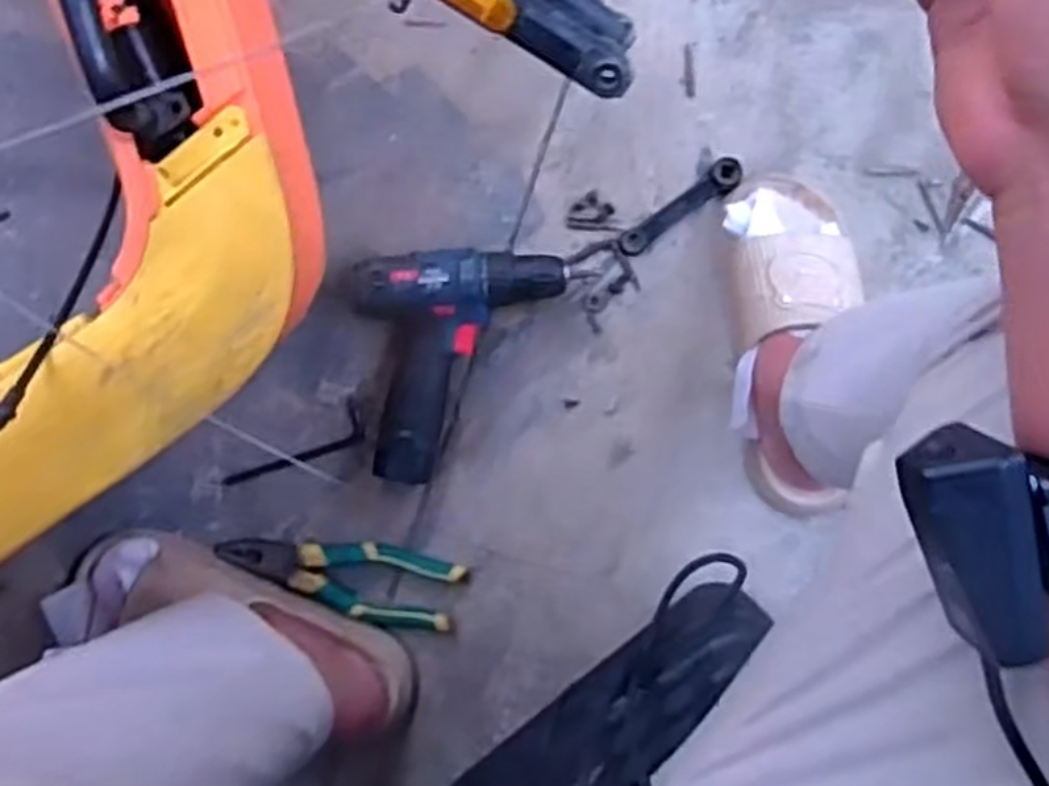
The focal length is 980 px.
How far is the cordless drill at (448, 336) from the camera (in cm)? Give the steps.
Opposite edges: (420, 251), (420, 485)
Physical size parallel to the image plane ~ 20.2 cm
Size in the image = 485 - 251 = 234 px
Depth = focal length * physical size / size in the image = 980 * 20.2 / 234 = 84.6 cm
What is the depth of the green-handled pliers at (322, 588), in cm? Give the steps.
Opposite edges: (214, 548), (453, 620)
Physical size parallel to the image plane ~ 21.4 cm
Size in the image = sqrt((453 - 214)**2 + (620 - 548)**2) = 250 px
Depth = focal length * physical size / size in the image = 980 * 21.4 / 250 = 83.9 cm
